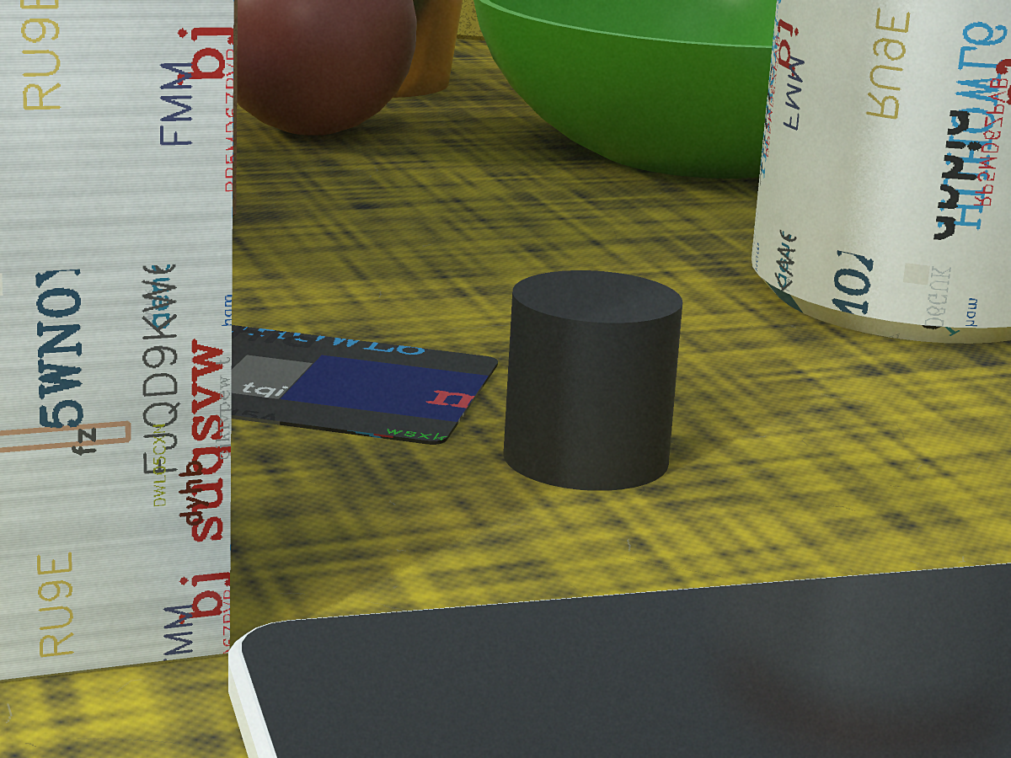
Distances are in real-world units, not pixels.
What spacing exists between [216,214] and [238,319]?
0.182 m

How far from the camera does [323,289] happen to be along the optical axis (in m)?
0.498

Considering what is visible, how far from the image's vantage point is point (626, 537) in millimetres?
368

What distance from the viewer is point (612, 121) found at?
1.956 feet

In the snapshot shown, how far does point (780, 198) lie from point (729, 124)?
9.8 cm

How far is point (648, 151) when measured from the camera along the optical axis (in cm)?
60.5

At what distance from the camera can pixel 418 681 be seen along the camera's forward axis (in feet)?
0.972

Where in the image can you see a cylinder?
(591, 379)

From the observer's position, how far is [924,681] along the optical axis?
0.999ft

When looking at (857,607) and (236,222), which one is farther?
(236,222)

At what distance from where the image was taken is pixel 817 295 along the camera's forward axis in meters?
0.486

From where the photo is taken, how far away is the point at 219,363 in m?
0.300

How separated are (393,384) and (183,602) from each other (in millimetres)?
130

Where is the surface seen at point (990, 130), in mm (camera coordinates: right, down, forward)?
(110, -57, 460)

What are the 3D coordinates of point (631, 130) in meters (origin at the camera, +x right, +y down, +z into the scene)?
(0.037, -0.073, 0.597)

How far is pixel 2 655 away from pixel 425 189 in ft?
1.012

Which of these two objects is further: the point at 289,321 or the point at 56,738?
the point at 289,321
